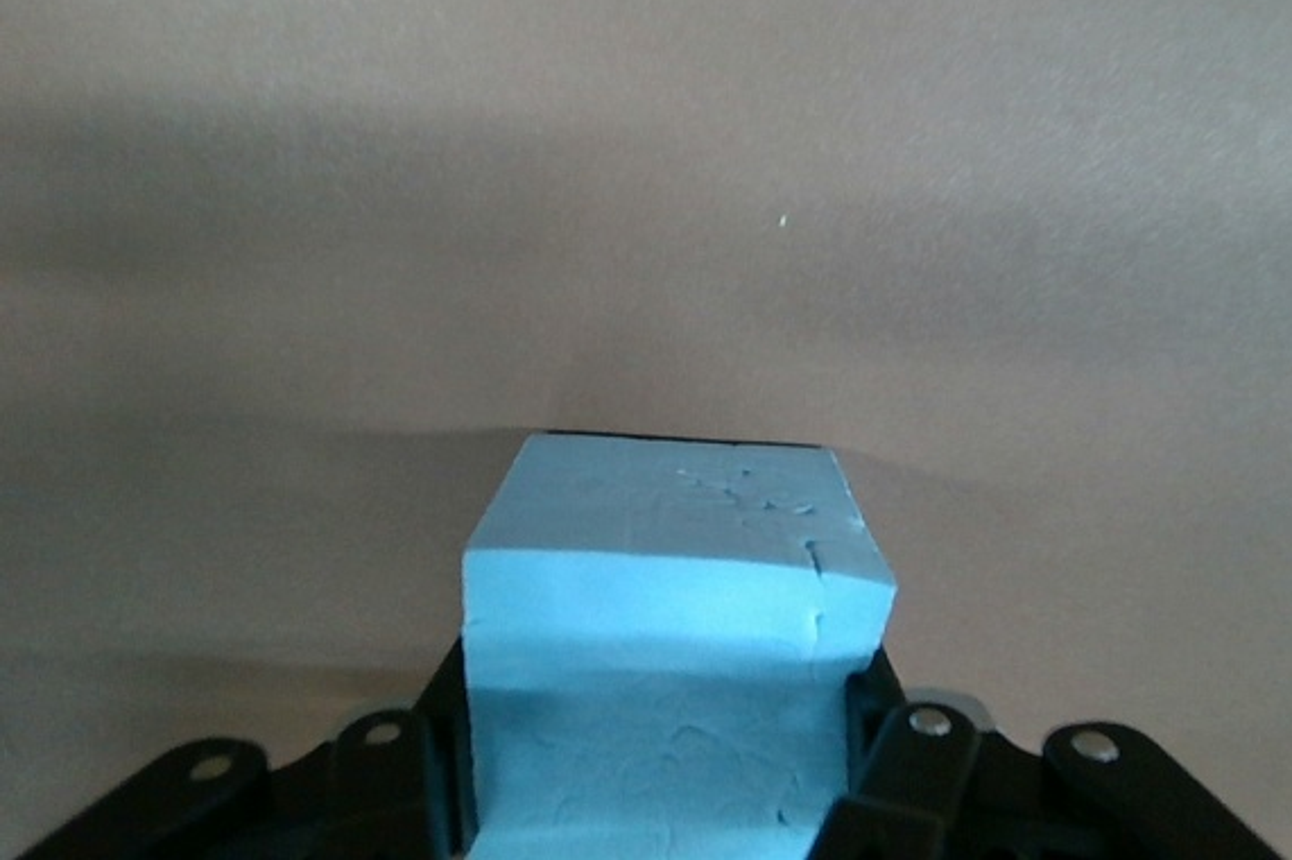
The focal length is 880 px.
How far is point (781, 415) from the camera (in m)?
0.18
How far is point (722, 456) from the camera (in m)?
0.17
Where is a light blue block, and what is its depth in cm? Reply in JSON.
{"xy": [675, 600], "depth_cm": 12.0}
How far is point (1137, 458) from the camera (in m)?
0.19
